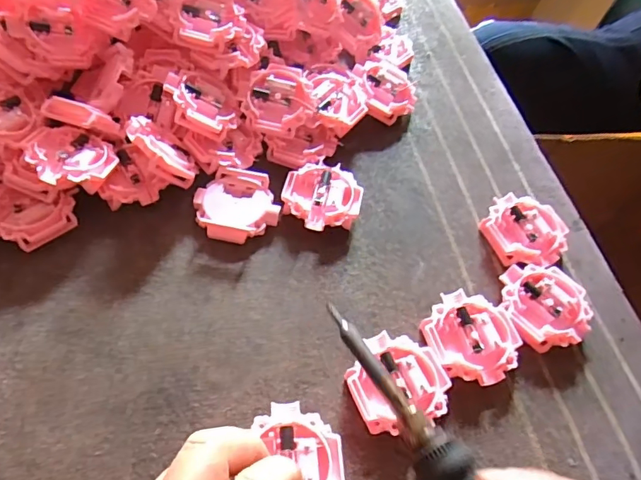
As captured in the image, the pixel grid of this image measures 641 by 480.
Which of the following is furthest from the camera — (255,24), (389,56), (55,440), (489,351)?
(389,56)

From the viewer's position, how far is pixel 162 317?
0.280 metres

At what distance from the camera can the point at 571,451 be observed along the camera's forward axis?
10.56 inches

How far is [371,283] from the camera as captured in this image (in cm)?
31.1

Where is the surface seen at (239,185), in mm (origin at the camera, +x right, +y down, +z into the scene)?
(-55, -37, 324)

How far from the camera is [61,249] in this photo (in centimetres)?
29.6

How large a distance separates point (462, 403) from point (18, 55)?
1.155 feet

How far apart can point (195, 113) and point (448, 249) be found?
19.3 centimetres

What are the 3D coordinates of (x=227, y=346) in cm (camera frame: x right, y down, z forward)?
(-5.4, 6.1, 27.5)

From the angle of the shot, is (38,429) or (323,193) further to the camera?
(323,193)

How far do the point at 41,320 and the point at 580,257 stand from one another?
349 millimetres

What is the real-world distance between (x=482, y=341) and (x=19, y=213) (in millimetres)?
290

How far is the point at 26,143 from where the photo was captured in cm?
28.9

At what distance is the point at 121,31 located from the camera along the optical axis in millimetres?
322

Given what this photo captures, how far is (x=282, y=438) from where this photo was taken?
24.2 cm

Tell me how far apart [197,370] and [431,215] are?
18.9 cm

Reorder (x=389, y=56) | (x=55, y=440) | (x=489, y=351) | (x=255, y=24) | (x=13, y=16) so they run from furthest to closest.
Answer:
(x=389, y=56)
(x=255, y=24)
(x=13, y=16)
(x=489, y=351)
(x=55, y=440)

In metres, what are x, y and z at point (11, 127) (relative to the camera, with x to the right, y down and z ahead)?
(-0.194, -0.070, 0.294)

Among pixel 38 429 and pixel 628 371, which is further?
pixel 628 371

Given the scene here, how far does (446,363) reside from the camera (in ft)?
0.902

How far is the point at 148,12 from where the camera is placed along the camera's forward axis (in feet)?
1.066

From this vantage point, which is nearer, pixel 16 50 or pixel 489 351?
pixel 489 351

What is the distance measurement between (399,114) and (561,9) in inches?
50.38
